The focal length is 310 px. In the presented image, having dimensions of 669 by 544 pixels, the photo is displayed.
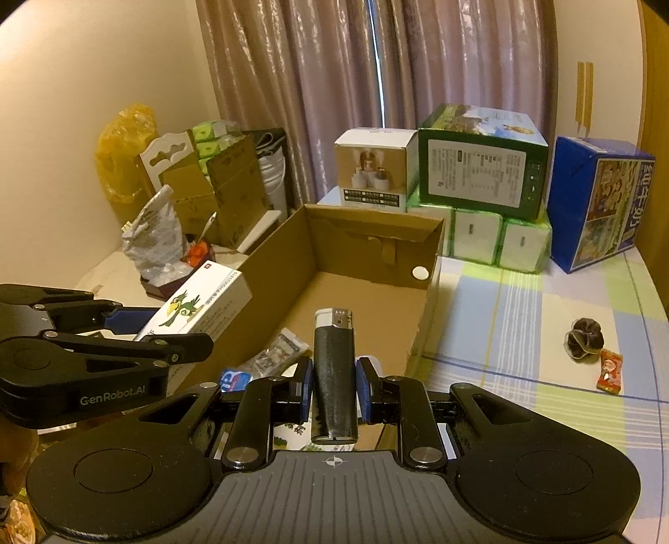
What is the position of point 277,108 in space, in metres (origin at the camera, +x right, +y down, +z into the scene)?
(-0.309, -1.020, 1.537)

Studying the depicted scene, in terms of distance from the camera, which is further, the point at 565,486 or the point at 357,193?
the point at 357,193

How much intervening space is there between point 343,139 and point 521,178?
1.068 feet

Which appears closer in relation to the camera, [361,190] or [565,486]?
[565,486]

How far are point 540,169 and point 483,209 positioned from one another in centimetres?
12.0

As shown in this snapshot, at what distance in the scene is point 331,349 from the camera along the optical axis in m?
0.15

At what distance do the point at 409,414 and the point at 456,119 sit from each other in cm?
53.3

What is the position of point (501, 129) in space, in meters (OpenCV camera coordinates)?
(0.266, -0.253, 0.397)

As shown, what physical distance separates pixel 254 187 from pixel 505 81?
1.30 m

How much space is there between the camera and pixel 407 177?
1.698 feet

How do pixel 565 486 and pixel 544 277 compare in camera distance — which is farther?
pixel 544 277

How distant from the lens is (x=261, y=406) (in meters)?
0.08

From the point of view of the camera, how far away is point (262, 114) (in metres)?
1.65

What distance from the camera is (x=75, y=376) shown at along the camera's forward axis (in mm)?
85

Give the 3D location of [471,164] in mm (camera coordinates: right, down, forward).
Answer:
(212, -192, 420)

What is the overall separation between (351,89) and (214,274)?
1.49 m

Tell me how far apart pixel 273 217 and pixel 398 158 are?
3.585ft

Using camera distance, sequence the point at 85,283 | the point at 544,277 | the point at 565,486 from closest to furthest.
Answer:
the point at 565,486 < the point at 544,277 < the point at 85,283

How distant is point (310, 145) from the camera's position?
5.293ft

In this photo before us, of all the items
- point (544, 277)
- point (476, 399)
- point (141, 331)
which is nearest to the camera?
point (476, 399)

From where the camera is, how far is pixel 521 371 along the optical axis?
0.35 m

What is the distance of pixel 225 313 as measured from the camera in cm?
21.7

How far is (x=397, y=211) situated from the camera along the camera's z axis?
569 mm
